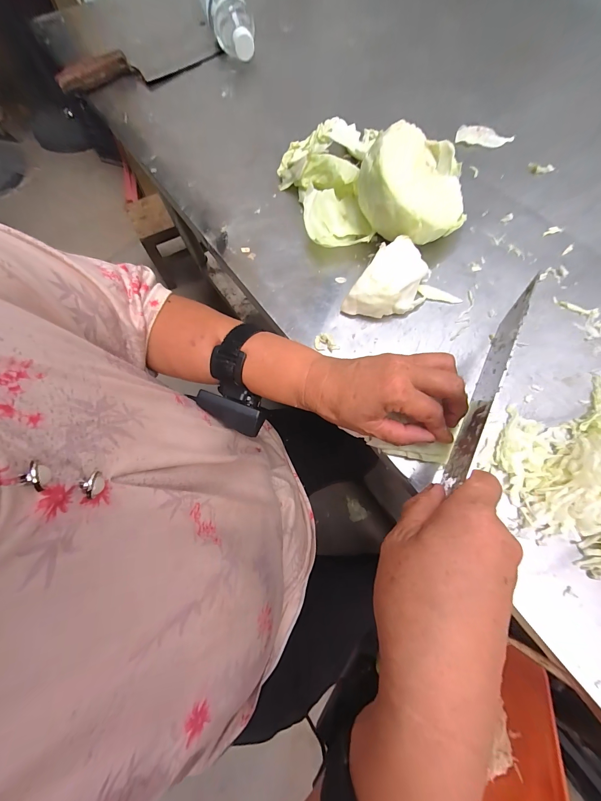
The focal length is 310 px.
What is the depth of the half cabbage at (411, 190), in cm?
35.3
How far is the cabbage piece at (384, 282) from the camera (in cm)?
33.8
